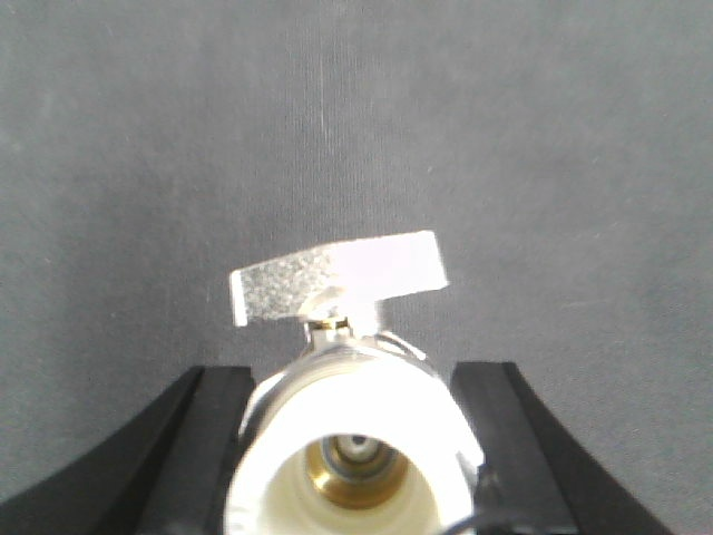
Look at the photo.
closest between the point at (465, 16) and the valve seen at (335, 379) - The valve seen at (335, 379).
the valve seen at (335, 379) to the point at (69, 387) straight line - 290 mm.
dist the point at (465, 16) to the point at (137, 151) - 243 mm.
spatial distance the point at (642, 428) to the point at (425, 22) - 291 mm.
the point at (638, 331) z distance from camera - 328 mm.
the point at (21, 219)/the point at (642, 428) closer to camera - The point at (642, 428).
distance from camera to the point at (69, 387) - 330 mm.
